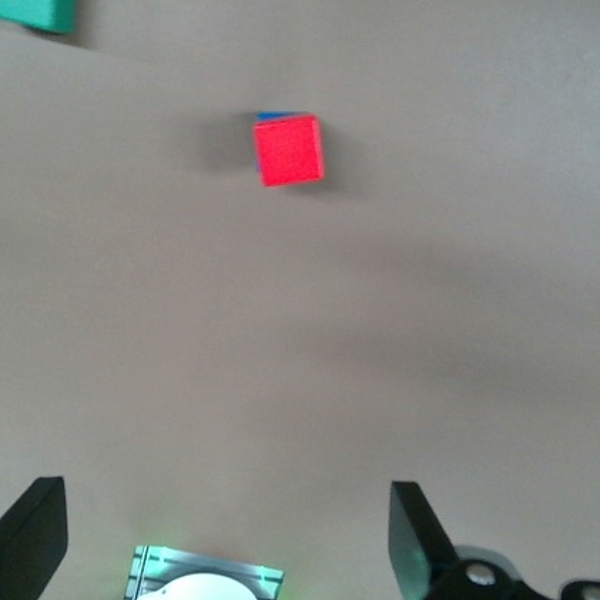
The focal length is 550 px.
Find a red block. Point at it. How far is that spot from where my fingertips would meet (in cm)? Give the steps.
Where the fingertips would meet: at (233, 495), depth ~ 16.4 cm
Red block: at (287, 150), depth ~ 45.3 cm
Ahead = object depth - fingertip depth = 45.3 - 16.4 = 28.9 cm
Right of the fingertips ~ 2.5 cm
Down from the fingertips ~ -17.8 cm
Total distance = sqrt(ahead**2 + right**2 + down**2) = sqrt(28.9**2 + 2.5**2 + (-17.8)**2) = 34.0 cm
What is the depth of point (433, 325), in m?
0.592
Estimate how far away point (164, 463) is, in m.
0.651
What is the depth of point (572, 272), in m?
0.573
